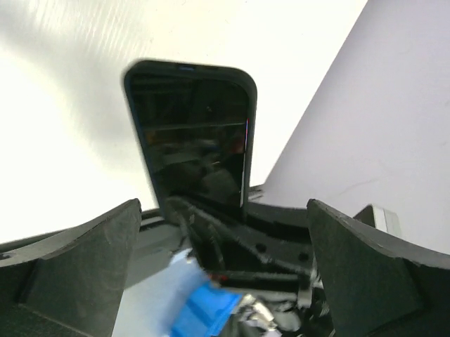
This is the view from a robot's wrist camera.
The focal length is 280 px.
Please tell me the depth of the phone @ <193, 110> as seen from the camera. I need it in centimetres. roughly 16.3cm
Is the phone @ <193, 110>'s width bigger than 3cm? yep
